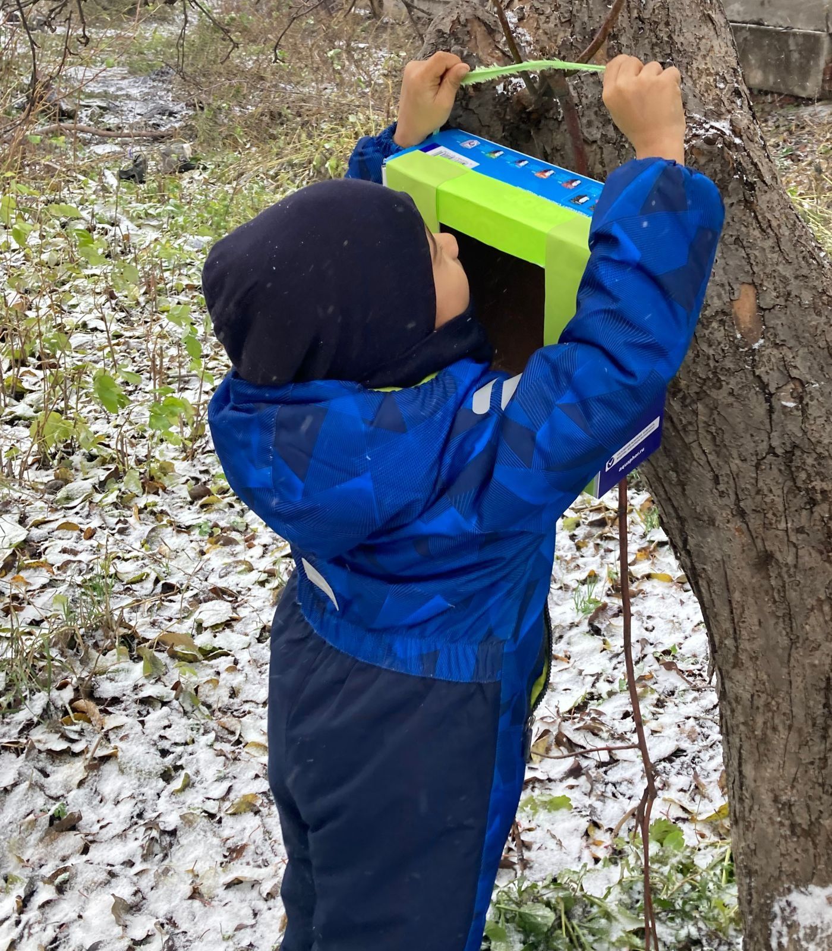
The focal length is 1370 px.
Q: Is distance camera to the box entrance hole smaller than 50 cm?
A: No.
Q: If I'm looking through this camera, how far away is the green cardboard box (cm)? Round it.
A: The camera sees the green cardboard box at a depth of 102 cm.
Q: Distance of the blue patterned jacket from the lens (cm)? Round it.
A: The blue patterned jacket has a depth from the camera of 100 cm.
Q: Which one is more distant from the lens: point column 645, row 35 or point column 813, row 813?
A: Checking point column 645, row 35 against point column 813, row 813, the farther from the camera turns out to be point column 813, row 813.
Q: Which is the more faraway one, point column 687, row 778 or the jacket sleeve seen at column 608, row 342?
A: Between the jacket sleeve seen at column 608, row 342 and point column 687, row 778, the one that lies farther from the camera is point column 687, row 778.
